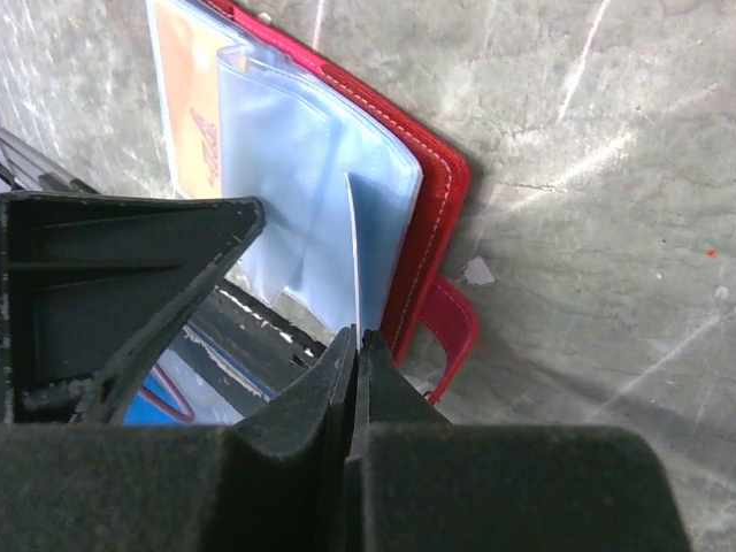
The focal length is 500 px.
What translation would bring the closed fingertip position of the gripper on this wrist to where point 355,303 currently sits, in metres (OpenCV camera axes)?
(-0.002, -0.009, 0.017)

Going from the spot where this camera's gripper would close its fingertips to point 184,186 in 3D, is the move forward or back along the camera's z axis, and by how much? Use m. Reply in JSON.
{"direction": "forward", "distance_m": 0.089}

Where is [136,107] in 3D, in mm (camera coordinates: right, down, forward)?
(-125, -91, 271)

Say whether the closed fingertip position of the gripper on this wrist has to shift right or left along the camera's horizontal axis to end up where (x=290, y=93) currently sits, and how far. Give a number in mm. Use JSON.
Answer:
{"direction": "left", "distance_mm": 22}

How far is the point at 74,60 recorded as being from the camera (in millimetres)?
310

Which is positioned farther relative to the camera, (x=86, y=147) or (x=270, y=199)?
(x=86, y=147)

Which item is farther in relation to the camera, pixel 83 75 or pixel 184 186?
pixel 83 75

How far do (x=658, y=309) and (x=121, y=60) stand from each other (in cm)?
27.1

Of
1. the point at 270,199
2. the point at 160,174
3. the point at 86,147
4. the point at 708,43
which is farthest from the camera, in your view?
the point at 86,147

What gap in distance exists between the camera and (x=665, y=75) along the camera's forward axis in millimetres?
87

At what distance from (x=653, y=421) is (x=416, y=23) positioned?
0.369 ft

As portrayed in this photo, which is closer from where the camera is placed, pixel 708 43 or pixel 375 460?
pixel 375 460

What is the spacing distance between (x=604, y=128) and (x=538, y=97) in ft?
0.05

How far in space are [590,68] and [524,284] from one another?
0.182 ft

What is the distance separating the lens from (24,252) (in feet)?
0.51

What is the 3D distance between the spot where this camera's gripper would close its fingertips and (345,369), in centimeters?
4.3

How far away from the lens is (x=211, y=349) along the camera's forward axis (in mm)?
347

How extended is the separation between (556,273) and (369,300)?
0.208ft

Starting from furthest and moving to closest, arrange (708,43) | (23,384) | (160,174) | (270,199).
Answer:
(160,174) → (270,199) → (23,384) → (708,43)

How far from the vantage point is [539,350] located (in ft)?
0.45

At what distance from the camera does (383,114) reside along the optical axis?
137 millimetres

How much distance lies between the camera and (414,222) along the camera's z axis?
0.14 metres

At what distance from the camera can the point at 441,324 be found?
0.16m

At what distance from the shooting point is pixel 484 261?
0.14m

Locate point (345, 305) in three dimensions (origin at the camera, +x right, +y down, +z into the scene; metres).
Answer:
(-0.008, 0.011, 0.183)

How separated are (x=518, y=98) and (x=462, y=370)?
9.1cm

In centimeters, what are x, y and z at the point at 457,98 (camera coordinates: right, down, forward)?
(2.2, -4.3, 12.0)
